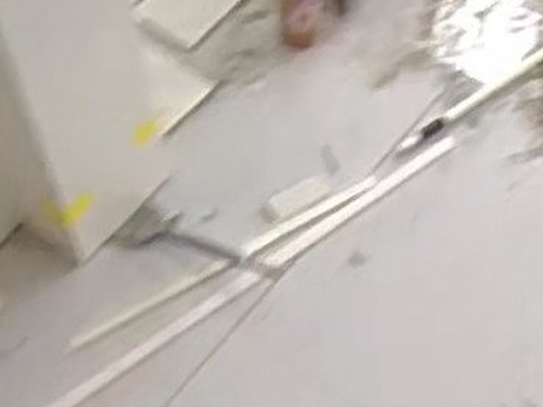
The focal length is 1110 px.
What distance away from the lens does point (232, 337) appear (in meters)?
1.399

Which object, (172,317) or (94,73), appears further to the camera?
(172,317)

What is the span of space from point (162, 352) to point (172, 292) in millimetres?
81

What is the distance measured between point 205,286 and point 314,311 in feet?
0.476

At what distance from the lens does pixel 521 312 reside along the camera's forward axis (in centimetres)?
138.8

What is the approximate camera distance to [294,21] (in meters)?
1.506

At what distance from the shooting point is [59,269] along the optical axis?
1.462 meters

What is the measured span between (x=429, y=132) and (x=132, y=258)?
1.428ft

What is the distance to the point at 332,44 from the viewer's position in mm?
1567

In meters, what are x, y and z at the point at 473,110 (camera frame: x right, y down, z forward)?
(0.279, -0.128, 1.520)

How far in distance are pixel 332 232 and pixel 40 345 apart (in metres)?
0.397

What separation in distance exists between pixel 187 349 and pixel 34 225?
28.2 centimetres

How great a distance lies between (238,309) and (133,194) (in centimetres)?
20.3

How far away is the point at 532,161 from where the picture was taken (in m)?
1.483

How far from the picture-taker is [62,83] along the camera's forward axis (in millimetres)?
1208

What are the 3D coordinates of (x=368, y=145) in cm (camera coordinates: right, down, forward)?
(13.1, -7.8, 149.3)

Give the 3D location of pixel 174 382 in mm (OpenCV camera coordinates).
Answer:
(-120, 223, 1377)

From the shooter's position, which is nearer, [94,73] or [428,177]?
[94,73]

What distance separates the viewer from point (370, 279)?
4.639 feet

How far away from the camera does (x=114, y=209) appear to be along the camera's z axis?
4.665ft
